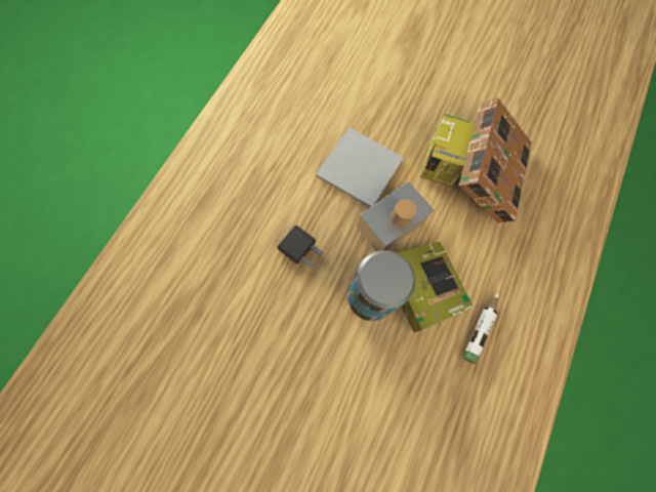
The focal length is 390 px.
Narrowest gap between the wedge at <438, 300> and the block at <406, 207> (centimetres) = 1.2 cm
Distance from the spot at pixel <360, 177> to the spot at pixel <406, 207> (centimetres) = 11.4 cm
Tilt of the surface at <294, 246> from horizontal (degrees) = 0°
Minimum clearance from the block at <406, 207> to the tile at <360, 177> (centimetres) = 0.9 cm
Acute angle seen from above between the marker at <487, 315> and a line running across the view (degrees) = 61°
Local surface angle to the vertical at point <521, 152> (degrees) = 52°
